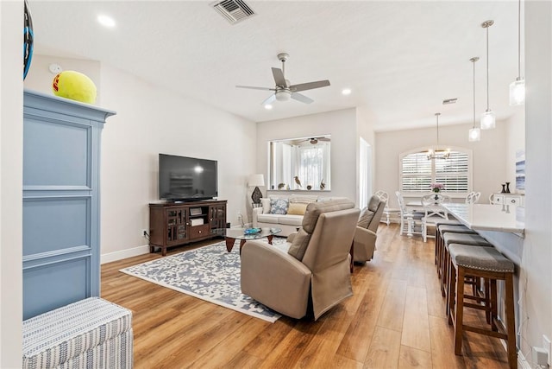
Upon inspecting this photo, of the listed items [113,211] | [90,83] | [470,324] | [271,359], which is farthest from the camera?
[113,211]

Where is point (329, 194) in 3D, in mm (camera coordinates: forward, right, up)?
(5832, 1233, -237)

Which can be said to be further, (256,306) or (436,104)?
(436,104)

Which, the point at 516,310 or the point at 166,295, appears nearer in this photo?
the point at 516,310

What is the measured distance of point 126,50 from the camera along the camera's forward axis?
10.6 ft

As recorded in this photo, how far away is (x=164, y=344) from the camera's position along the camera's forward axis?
1774mm

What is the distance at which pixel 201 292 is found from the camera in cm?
261

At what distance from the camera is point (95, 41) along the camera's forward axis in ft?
9.93

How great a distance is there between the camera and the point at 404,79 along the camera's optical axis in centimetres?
403

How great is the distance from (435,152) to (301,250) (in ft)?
22.7

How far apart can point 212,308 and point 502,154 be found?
8.01m

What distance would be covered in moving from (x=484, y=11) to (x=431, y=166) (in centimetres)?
563

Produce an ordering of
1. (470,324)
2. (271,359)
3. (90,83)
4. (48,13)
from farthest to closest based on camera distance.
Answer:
1. (48,13)
2. (470,324)
3. (271,359)
4. (90,83)

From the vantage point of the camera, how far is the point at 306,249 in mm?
2018

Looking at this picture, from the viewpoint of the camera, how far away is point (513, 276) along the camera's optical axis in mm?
1629

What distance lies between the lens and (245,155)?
647cm

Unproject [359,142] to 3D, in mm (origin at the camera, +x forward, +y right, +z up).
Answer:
(5645, 1842, 935)

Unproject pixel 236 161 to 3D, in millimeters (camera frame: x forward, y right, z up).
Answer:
(6184, -951, 565)

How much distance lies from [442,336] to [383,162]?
6.72 metres

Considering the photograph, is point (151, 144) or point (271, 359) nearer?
point (271, 359)

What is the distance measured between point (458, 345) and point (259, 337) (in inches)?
52.0

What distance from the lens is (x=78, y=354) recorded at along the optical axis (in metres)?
1.03

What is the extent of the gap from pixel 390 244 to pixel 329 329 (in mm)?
3302
